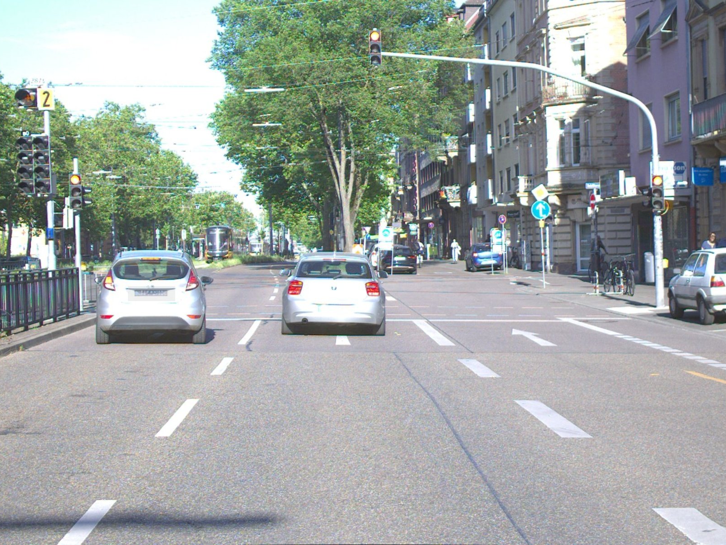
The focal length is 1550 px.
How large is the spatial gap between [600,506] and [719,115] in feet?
114

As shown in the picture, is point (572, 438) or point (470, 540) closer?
point (470, 540)

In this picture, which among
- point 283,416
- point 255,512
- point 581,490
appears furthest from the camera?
point 283,416

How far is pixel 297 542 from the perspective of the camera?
26.5 feet

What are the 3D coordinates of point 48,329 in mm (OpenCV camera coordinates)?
(-4979, 900, 24581)

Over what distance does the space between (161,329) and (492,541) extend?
53.0 feet

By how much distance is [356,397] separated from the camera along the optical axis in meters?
15.5

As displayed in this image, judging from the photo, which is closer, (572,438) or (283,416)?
(572,438)

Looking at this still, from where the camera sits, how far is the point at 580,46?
71.2m

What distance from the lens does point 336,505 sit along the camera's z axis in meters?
9.18

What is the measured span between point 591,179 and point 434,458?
59.6 m

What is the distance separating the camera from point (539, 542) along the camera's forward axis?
8.31 metres

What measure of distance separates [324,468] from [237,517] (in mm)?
1868

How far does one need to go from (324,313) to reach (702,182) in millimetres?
23602

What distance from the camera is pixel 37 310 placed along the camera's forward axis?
25262mm

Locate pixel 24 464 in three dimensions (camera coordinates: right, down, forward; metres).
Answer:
(-2.35, 1.33, 10.80)

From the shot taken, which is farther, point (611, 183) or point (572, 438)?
point (611, 183)

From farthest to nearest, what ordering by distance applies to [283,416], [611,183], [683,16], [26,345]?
[611,183]
[683,16]
[26,345]
[283,416]

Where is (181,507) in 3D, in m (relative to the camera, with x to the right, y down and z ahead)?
(-1.07, 1.38, 9.19)

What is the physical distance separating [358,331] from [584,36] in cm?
4673

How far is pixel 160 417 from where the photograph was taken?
13.7 m

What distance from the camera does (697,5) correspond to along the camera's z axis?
156ft

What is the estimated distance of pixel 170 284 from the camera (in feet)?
77.0
